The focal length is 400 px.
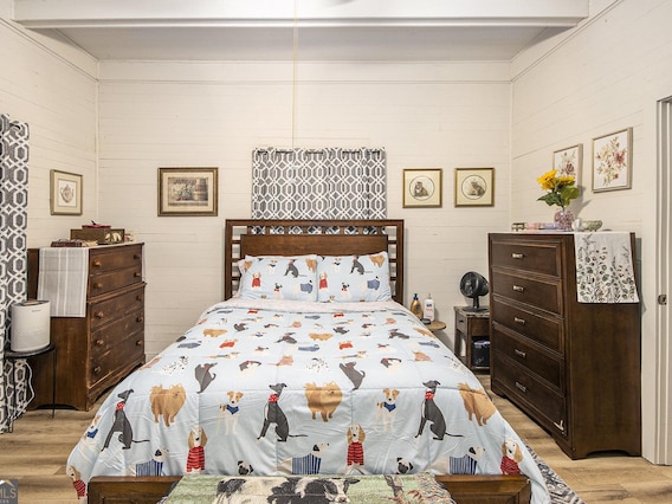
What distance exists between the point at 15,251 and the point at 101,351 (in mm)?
968

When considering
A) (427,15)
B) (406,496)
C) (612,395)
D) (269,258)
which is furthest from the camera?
(269,258)

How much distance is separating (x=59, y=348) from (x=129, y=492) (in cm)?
188

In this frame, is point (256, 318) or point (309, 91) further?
point (309, 91)

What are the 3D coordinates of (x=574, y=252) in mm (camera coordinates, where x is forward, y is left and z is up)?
(2518, -1449, -4)

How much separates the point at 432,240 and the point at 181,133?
2720mm

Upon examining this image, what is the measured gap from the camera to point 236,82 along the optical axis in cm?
395

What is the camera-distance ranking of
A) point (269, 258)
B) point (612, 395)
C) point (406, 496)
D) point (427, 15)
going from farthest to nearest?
point (269, 258) > point (427, 15) > point (612, 395) > point (406, 496)

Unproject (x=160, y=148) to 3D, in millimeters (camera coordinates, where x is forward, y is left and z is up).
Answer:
(3952, 1742, 1026)

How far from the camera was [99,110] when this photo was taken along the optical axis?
393 centimetres

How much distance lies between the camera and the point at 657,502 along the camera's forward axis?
2.09 meters

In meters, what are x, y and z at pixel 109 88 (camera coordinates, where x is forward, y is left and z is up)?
(3.92, 2.24, 1.62)

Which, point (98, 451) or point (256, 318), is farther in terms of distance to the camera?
point (256, 318)

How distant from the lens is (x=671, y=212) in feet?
7.94

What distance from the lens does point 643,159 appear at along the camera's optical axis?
2563 mm

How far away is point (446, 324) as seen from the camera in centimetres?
410

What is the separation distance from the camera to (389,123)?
159 inches

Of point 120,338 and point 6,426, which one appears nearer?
point 6,426

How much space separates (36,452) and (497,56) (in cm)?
485

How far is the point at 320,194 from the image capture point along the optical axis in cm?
396

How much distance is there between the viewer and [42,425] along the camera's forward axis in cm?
276

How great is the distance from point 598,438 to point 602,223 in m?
1.42

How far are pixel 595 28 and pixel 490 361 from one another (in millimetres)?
2661
